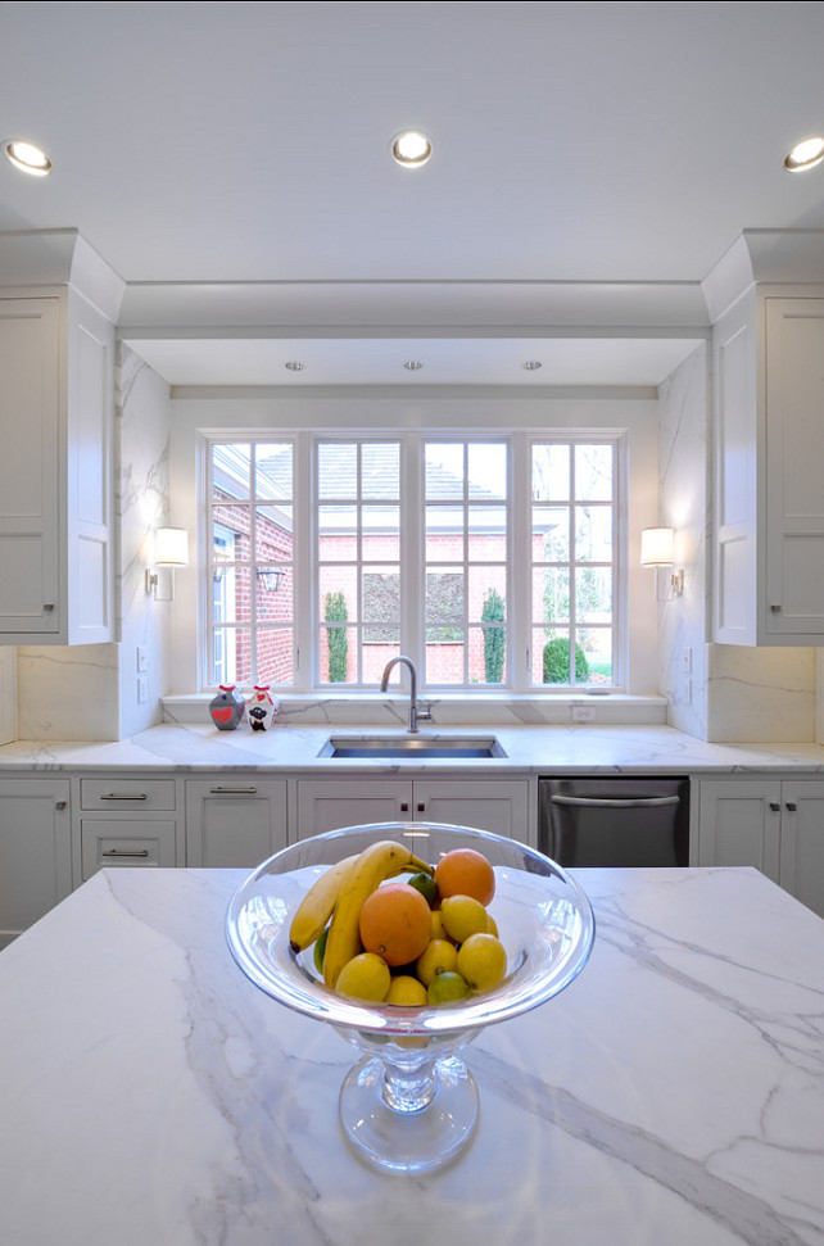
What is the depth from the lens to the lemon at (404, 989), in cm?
55.7
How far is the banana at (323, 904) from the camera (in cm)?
65.8
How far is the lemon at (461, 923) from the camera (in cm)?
60.4
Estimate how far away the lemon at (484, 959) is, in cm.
56.9
